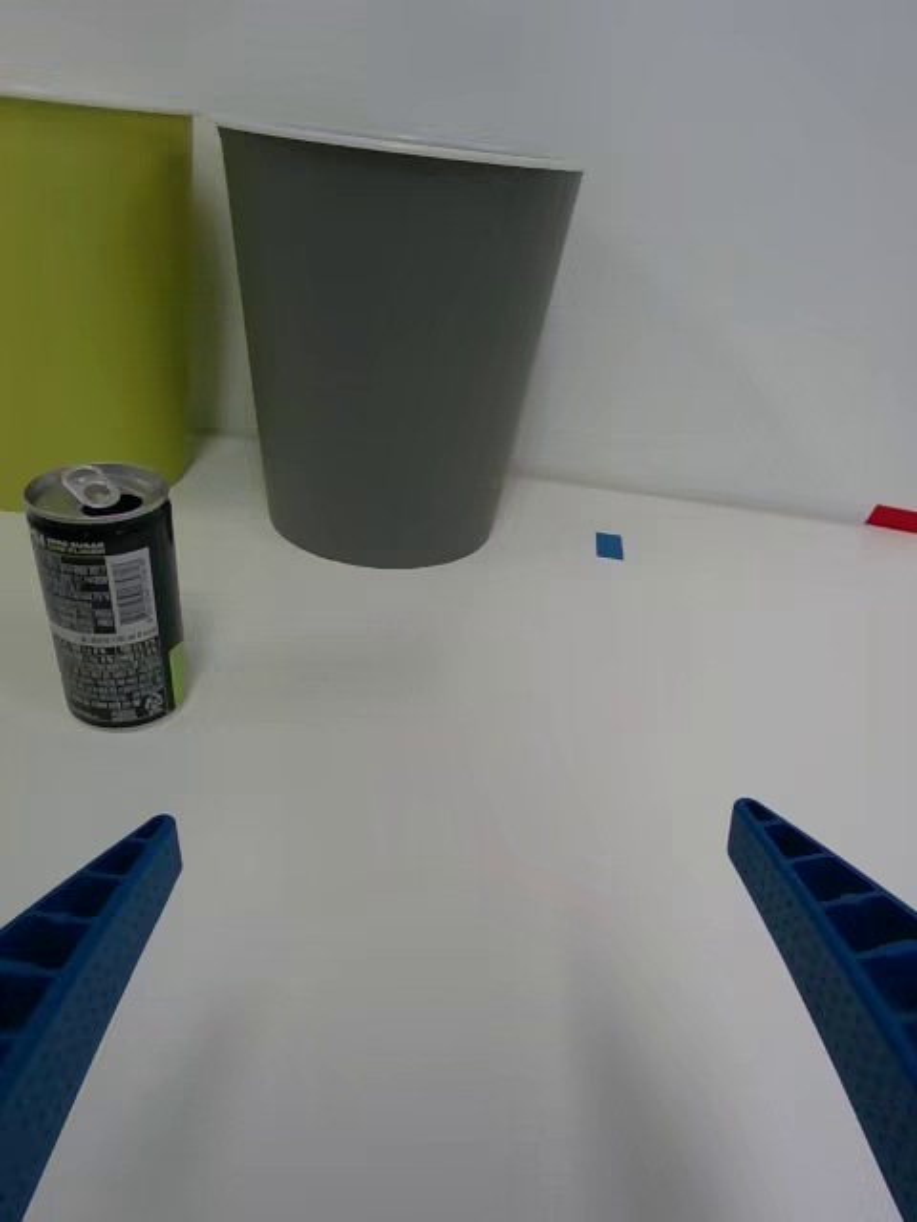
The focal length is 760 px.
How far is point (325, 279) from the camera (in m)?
0.37
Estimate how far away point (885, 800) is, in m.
0.34
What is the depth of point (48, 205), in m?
0.38
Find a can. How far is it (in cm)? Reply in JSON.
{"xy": [104, 594], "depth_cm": 28.4}
